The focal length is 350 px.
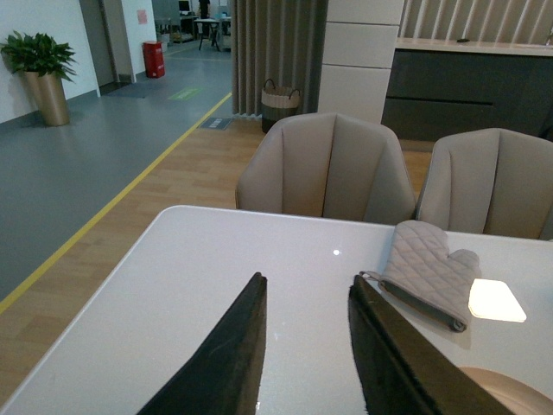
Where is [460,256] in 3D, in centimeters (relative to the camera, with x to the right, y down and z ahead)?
(34.4, 8.2, 63.7)

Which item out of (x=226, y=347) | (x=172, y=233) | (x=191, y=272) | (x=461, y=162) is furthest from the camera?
(x=461, y=162)

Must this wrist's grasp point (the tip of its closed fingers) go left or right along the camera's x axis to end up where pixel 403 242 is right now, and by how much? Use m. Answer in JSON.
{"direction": "right", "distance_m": 0.240}

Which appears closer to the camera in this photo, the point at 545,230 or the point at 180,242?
the point at 180,242

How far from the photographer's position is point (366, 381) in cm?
8.6

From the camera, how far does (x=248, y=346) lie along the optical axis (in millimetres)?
71

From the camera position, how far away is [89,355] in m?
0.472

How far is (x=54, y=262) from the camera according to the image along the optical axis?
1719 millimetres

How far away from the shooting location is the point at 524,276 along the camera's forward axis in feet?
2.079

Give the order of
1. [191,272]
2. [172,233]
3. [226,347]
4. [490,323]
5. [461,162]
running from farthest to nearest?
1. [461,162]
2. [172,233]
3. [191,272]
4. [490,323]
5. [226,347]

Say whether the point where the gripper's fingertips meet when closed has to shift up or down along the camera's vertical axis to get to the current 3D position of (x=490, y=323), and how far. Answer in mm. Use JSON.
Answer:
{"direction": "down", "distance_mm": 152}

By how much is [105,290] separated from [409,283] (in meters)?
0.507

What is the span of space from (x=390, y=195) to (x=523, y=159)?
1.082 feet

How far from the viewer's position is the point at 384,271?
23.10 inches

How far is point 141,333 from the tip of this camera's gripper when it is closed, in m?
0.482

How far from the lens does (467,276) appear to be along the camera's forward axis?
585 mm

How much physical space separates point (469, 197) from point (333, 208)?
348 millimetres

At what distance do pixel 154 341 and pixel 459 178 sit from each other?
78.8cm

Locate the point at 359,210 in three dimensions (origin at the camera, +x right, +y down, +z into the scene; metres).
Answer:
(0.226, -0.004, 0.940)

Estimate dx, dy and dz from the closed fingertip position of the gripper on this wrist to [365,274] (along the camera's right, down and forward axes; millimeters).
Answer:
(148, 89, 507)

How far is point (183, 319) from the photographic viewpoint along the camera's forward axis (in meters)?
0.533

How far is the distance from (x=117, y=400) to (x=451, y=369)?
1.527ft

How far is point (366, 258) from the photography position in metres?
0.671

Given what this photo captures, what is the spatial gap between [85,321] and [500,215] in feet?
3.150

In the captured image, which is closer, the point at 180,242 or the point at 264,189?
the point at 180,242

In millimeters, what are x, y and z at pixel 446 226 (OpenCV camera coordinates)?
(432, 38, 871)

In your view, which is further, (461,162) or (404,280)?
(461,162)
